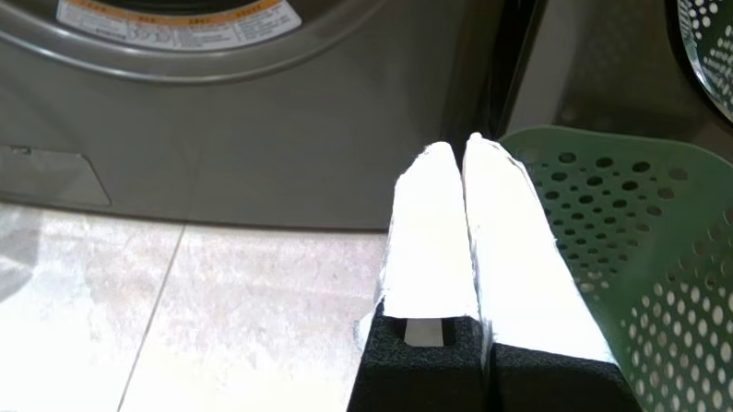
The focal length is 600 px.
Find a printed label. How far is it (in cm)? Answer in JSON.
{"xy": [246, 26], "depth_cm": 60.1}
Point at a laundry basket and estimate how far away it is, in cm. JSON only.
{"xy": [680, 258], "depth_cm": 66.1}
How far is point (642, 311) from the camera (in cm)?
73.8
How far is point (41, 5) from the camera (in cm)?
58.9
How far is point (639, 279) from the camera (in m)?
0.728
